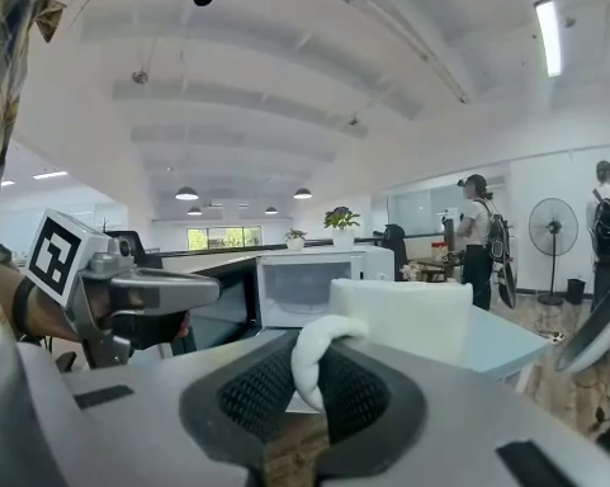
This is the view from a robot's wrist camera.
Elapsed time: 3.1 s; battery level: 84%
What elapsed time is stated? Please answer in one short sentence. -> The stated elapsed time is 3.1 s.
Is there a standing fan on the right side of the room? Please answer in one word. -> Yes
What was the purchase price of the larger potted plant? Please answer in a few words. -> Cannot be determined from the photo.
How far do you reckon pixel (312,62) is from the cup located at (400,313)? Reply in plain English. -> Straight line: 3.39 m.
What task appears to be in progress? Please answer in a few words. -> Placing a cup in a microwave, or removing it.
